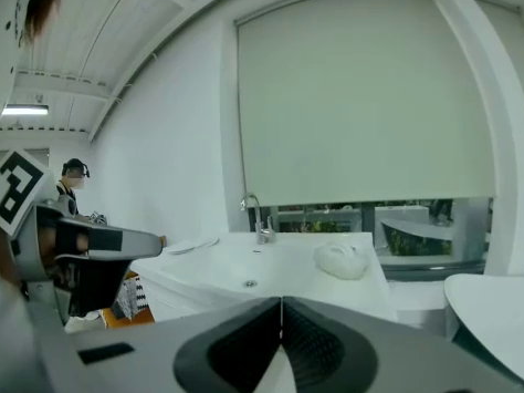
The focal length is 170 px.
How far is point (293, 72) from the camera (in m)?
0.86
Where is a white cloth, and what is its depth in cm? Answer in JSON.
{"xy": [344, 257], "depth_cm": 46.4}
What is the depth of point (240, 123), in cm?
103.8
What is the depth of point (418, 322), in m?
0.62
